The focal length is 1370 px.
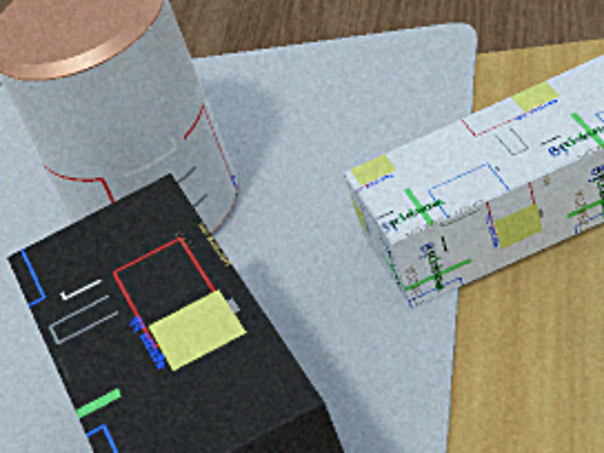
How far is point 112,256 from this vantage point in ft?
1.535

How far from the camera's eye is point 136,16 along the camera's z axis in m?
0.511

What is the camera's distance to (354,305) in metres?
0.531

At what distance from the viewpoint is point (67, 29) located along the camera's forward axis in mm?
517

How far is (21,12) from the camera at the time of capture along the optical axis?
53.6 centimetres

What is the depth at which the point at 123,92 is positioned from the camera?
51.4cm

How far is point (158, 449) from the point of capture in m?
0.402

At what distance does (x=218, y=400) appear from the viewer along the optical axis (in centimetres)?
41.0

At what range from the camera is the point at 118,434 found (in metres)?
0.410
